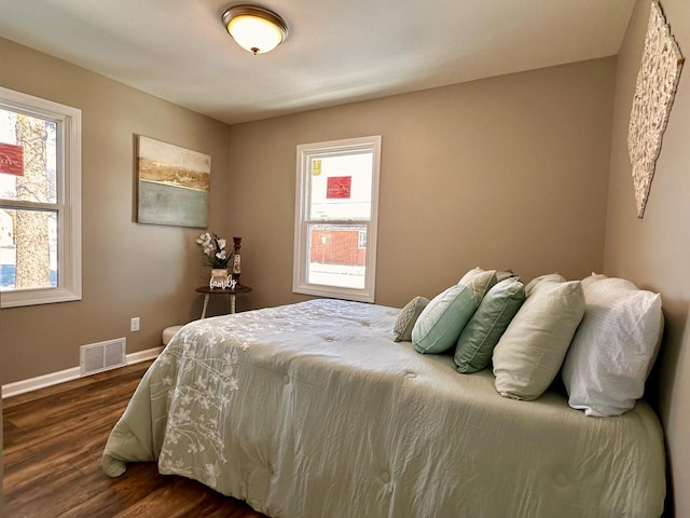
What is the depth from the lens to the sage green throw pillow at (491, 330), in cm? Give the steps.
Edge pixels: (515, 276), (462, 373)
True size parallel to the image plane: about 43.0 cm
Size in the image = sqrt((515 - 462)^2 + (373 - 276)^2) = 111 px
Focal length: about 370 px
Depth = focal length * true size / size in the image = 370 * 43.0 / 111 = 143.3 cm
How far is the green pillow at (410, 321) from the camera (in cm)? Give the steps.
Edge pixels: (419, 296), (397, 342)
True size parallel to the image plane: about 26.1 cm
Size in the image = sqrt((419 - 397)^2 + (342 - 296)^2) = 51 px
Depth = focal length * true size / size in the image = 370 * 26.1 / 51 = 189.4 cm
